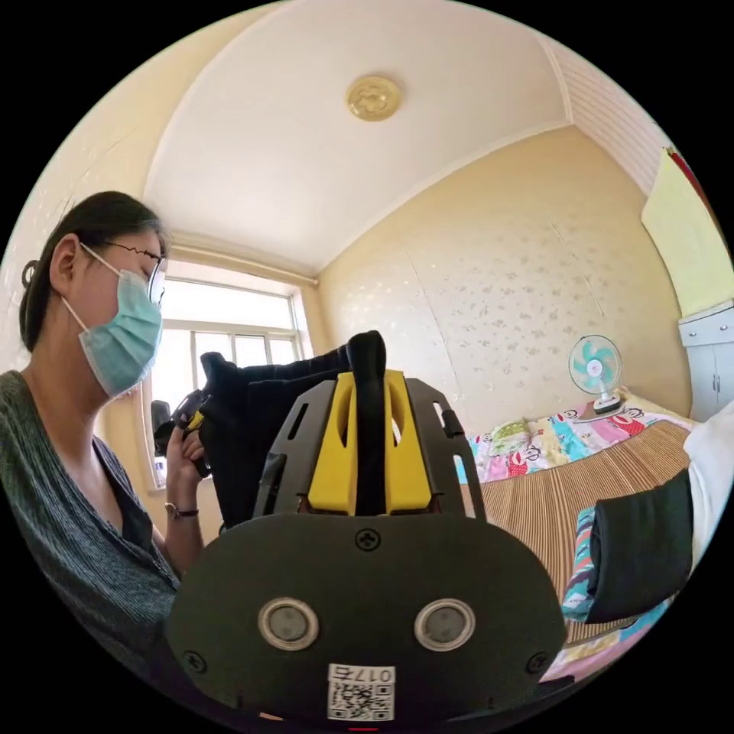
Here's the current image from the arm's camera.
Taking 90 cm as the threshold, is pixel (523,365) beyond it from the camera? yes
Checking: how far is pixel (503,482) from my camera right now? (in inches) approximately 28.1 in
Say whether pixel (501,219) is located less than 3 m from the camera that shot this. yes
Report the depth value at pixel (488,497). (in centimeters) approximately 67.0 cm
